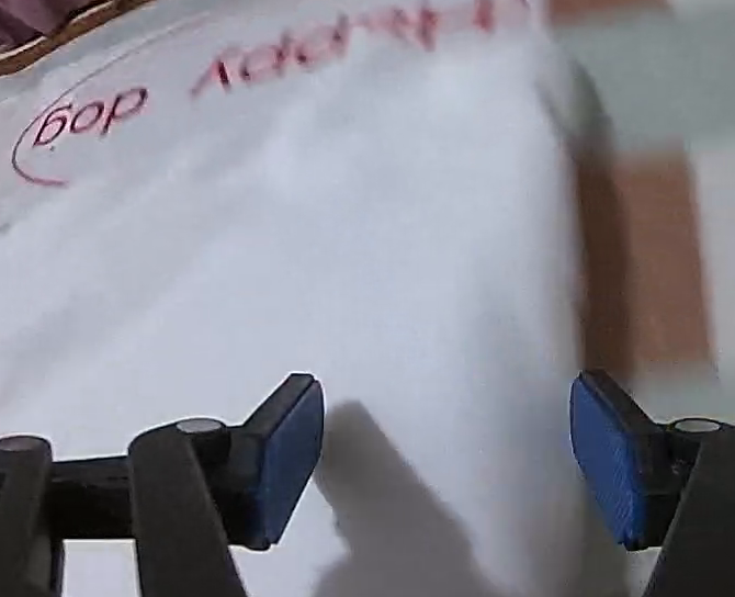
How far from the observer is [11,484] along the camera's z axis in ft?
0.275

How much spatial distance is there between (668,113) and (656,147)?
0.044ft

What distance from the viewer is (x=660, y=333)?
199mm

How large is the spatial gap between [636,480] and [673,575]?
3.4 cm

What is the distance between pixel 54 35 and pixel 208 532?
1.495 feet

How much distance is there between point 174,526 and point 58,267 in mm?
171

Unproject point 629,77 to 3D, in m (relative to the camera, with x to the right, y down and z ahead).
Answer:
(0.082, -0.069, 0.244)

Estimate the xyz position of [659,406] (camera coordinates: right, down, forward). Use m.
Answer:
(0.070, 0.027, 0.189)

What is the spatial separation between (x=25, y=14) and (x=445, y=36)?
0.296 m

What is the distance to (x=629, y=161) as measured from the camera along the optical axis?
0.228 meters

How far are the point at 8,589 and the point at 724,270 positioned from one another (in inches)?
7.28

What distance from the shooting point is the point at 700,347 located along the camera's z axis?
7.53 inches

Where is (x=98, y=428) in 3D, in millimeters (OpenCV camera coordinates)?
(-68, 34, 199)

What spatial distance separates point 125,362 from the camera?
20.5cm

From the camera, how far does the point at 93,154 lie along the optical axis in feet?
1.195

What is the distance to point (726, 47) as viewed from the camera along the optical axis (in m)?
0.231

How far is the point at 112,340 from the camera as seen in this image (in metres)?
0.210

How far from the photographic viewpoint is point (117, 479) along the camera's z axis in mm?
96
